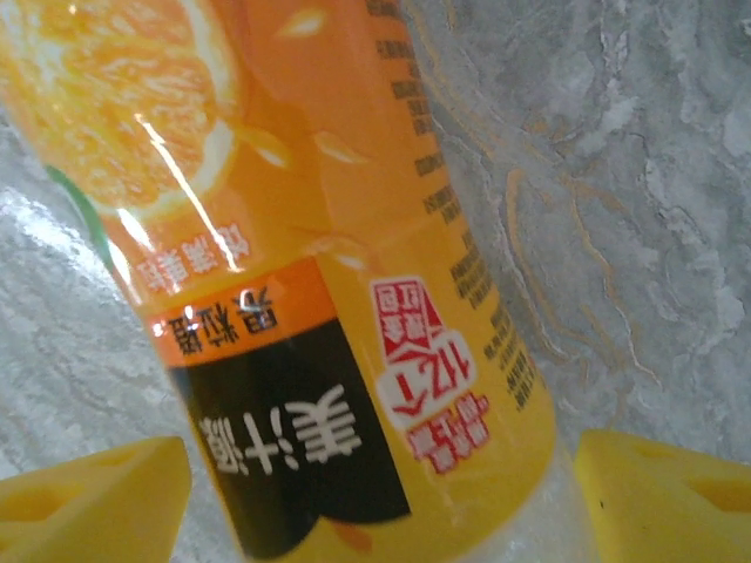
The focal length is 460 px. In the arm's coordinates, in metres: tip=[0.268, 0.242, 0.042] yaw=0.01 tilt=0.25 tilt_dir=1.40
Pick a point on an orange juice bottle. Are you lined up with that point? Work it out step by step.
Orange juice bottle: pixel (293, 235)
Spot straight below the gripper: (376, 394)
Gap right in the image ≈ -0.011 m
Gap up in the image ≈ 0.048 m
Image right, in the arm's axes = (cos(yaw), sin(yaw)) = (cos(0.01), sin(0.01)) = (1.000, 0.010)
Image up, in the arm's axes = (-sin(yaw), cos(yaw)) = (-0.010, 1.000)
Move = gap right · image right + gap up · image up = -0.011 · (1.000, 0.010) + 0.048 · (-0.010, 1.000) = (-0.011, 0.048) m
New position = tip + move = (0.268, 0.242) + (-0.011, 0.048) = (0.257, 0.290) m
Length of the move = √((-0.011)² + 0.048²) = 0.049 m
Lined up (within 0.02 m)? 0.049 ≥ 0.02, so no
